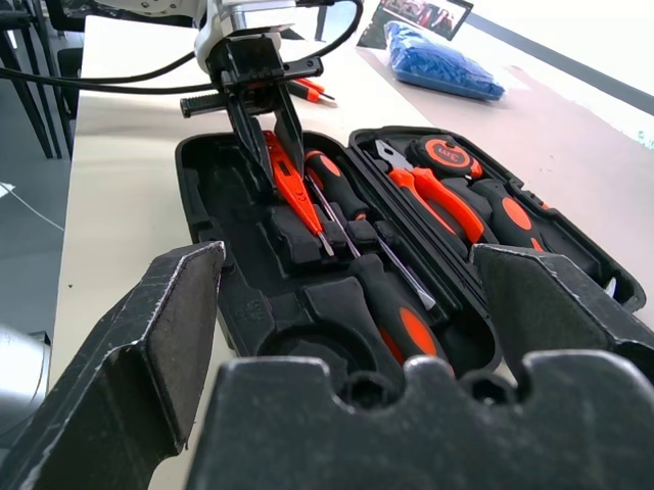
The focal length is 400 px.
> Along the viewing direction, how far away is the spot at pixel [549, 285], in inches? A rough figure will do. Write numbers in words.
Three inches
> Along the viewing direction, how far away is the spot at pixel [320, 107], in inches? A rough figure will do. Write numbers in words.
Nineteen inches
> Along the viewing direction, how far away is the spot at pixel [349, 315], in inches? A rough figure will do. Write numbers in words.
Eight inches
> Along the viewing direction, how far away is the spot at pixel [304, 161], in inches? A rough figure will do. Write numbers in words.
Twelve inches
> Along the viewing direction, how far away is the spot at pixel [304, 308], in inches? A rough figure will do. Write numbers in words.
Nine inches
